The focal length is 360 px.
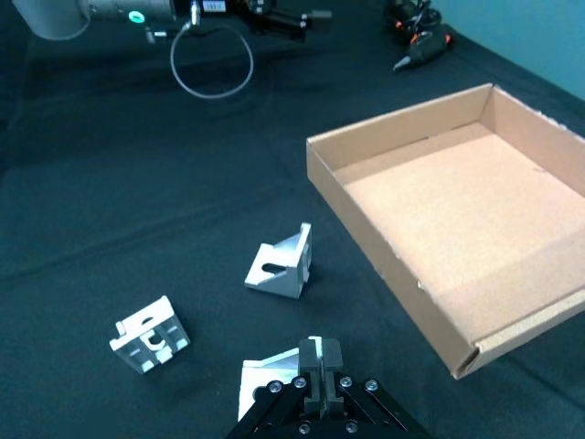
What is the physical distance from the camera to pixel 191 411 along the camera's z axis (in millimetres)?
199

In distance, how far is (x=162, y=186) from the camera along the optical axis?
32.4cm

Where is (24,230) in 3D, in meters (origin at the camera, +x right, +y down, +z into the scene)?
(-0.219, 0.009, 0.291)

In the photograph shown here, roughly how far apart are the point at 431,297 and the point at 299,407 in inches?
4.27

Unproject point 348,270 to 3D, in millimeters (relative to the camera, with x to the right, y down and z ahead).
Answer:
(41, 36, 259)

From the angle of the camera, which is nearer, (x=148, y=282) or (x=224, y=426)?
(x=224, y=426)

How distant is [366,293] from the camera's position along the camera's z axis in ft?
0.81

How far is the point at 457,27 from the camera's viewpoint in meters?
0.86

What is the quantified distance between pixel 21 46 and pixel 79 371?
53.9cm

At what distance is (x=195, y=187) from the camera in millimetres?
321

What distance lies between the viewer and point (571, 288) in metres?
0.24

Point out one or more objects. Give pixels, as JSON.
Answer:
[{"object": "angle iron", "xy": [265, 383]}]

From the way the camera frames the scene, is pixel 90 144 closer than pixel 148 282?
No

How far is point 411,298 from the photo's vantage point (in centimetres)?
22.1

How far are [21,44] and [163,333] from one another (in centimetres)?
56.9

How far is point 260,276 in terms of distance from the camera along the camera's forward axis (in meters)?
0.25

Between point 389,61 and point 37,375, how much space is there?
1.589 feet

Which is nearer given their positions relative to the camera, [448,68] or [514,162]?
[514,162]
